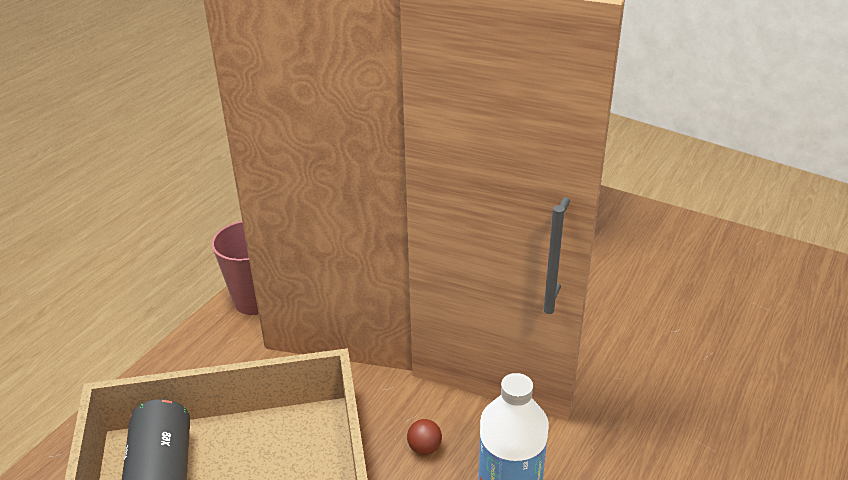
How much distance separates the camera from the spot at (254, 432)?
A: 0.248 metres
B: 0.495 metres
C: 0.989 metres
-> C
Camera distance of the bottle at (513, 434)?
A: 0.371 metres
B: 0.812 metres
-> B
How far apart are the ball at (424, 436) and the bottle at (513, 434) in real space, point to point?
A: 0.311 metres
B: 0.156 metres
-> B
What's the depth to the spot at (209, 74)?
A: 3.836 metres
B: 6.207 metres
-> A
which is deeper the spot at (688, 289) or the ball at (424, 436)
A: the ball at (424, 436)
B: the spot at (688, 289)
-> B
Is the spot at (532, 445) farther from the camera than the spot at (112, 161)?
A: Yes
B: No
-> B
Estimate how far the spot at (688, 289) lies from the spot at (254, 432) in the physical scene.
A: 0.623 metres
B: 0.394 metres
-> A
